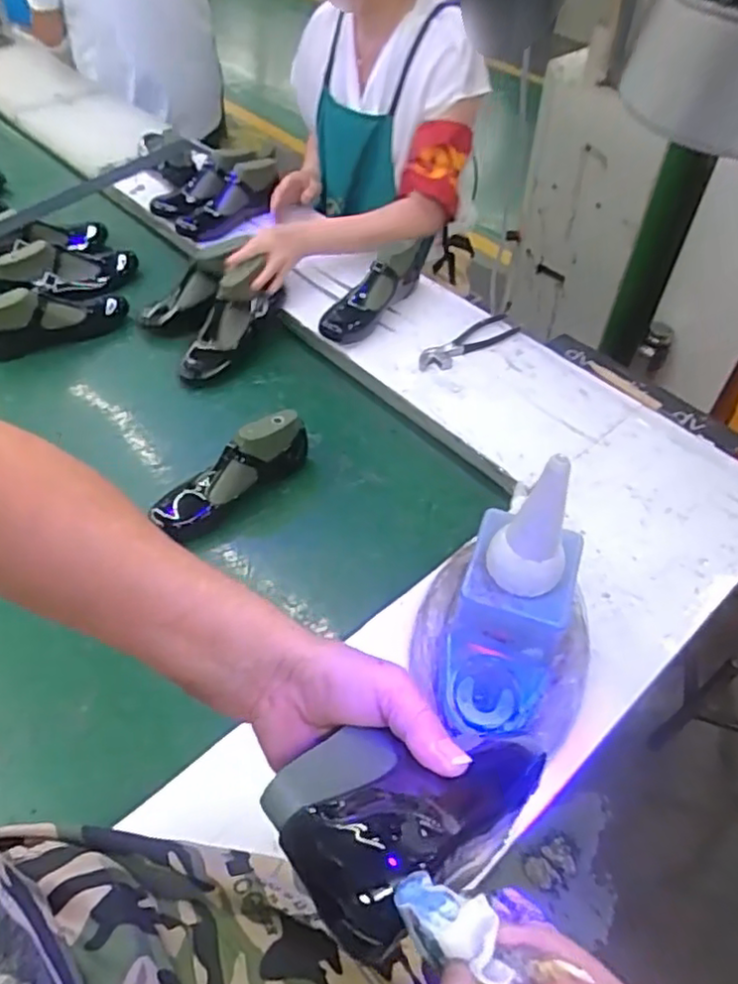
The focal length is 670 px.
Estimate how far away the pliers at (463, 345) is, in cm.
103.2
